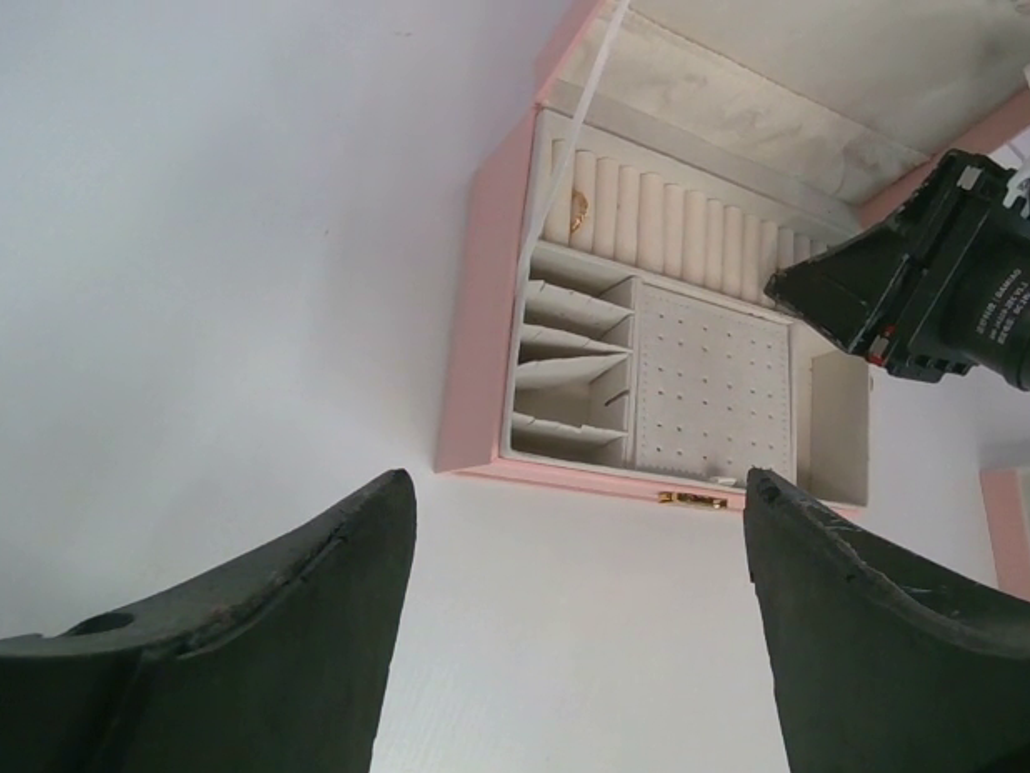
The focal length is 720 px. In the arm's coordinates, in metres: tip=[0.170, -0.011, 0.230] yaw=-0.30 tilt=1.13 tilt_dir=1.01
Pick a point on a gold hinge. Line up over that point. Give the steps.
Gold hinge: at (697, 500)
Spot straight below the gripper: (352, 514)
Error right in the image ≈ 0.151 m
Error up in the image ≈ 0.007 m
Image right, in the arm's axes = (cos(yaw), sin(yaw)) = (cos(-0.30), sin(-0.30)) = (0.955, -0.296)
Image up, in the arm's axes = (-sin(yaw), cos(yaw)) = (0.296, 0.955)
Move = error right × image right + error up × image up = 0.151 × (0.955, -0.296) + 0.007 × (0.296, 0.955) = (0.146, -0.038) m
Target = tip + move = (0.170, -0.011) + (0.146, -0.038) = (0.316, -0.049) m
Length of the move = √(0.146² + (-0.038)²) = 0.151 m
Already lined up (within 0.02 m)? 0.151 ≥ 0.02, so no
